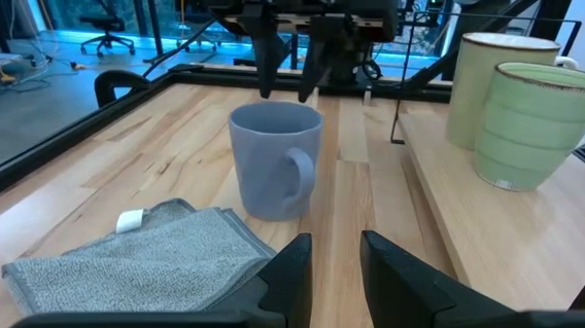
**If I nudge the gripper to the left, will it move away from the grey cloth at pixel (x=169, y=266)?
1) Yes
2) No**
2)

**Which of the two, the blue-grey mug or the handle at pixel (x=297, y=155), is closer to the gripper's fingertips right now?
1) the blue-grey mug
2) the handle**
2)

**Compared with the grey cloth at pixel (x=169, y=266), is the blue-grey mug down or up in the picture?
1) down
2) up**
2)

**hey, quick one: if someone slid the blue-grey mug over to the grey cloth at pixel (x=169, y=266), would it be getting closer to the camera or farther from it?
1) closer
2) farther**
1)

